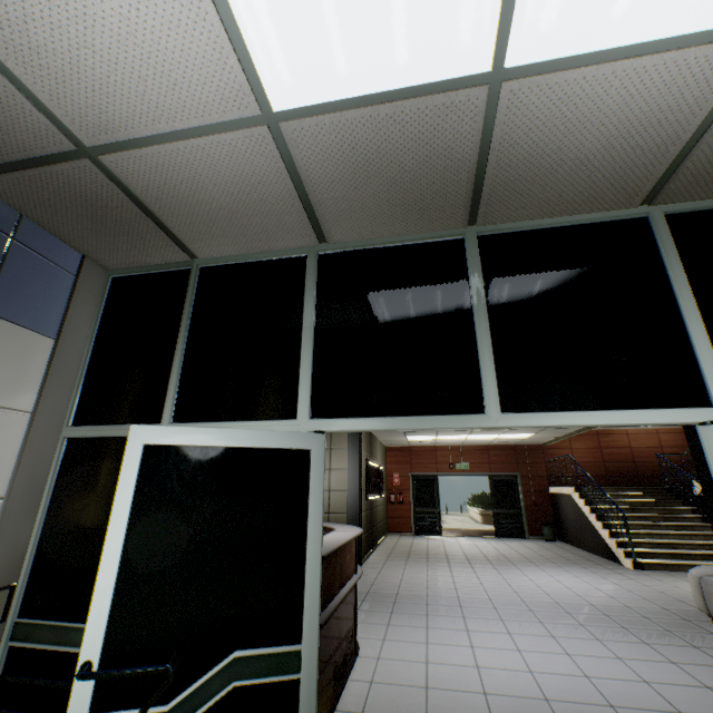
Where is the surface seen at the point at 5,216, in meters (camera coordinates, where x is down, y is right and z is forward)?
(-0.85, -2.13, 2.16)

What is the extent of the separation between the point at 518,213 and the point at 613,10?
1.01 m

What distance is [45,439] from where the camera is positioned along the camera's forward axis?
229cm

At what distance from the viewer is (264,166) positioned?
191cm

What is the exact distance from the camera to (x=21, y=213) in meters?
2.24

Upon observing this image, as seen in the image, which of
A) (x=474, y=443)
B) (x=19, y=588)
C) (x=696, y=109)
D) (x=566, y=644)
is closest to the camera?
(x=696, y=109)

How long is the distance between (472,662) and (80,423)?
4270 mm

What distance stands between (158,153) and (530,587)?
8.13 metres

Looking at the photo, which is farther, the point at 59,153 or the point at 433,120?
the point at 59,153

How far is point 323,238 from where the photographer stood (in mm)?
2482

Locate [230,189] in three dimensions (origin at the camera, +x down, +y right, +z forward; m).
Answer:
(-0.96, -0.73, 2.06)

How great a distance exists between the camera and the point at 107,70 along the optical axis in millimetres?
1473

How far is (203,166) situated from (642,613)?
7570 mm

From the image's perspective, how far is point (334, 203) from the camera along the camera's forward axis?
2152 millimetres

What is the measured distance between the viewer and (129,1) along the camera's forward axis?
1.26m

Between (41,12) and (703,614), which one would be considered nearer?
(41,12)

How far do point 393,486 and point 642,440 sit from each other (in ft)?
30.6

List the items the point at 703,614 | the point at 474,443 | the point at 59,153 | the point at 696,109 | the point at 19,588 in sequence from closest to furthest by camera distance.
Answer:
the point at 696,109 < the point at 59,153 < the point at 19,588 < the point at 703,614 < the point at 474,443

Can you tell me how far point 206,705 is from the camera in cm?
156

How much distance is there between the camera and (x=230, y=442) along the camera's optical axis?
1937 millimetres

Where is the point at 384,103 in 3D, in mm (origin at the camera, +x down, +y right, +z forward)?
(-1137, 127, 1599)

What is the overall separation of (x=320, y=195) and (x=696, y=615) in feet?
24.5

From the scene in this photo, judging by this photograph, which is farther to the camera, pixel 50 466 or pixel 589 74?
pixel 50 466
